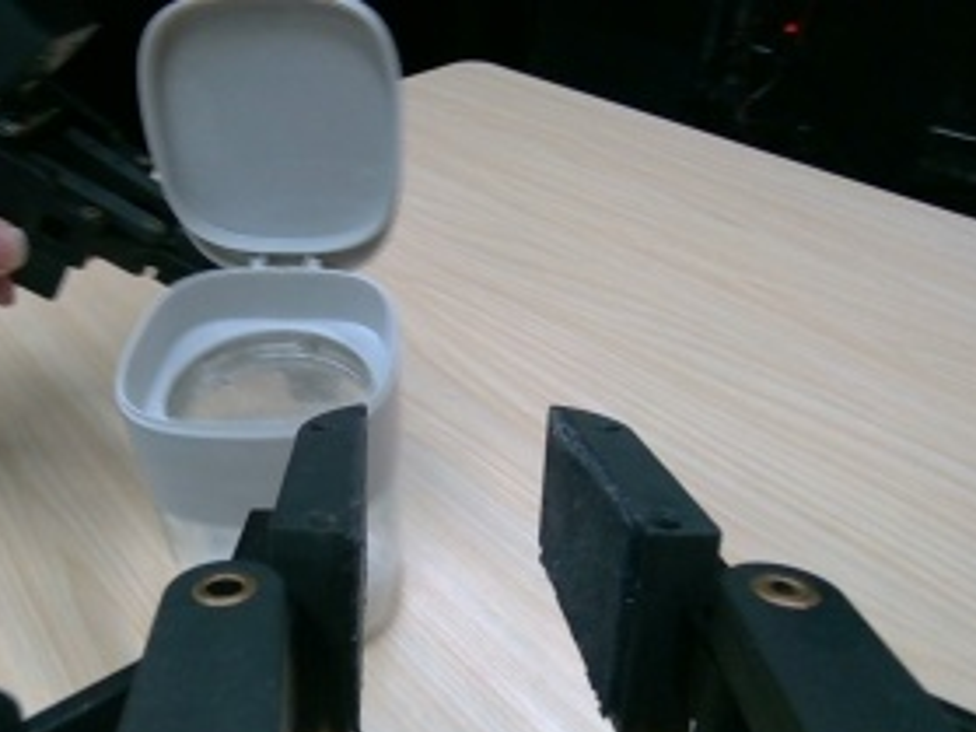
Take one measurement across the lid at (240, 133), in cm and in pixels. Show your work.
True size: about 7.3 cm
Edges: (148, 133), (397, 133)
Size in pixels = 397 - 148 = 249 px
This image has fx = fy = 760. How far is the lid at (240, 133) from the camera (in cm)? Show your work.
Distance from the camera = focal length * true size / size in pixels = 760 * 7.3 / 249 = 22.3 cm
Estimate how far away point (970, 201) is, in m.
1.66
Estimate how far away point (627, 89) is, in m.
1.61
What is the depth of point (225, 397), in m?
0.25
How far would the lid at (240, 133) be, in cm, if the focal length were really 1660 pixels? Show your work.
Distance from the camera = focal length * true size / size in pixels = 1660 * 7.3 / 249 = 48.7 cm
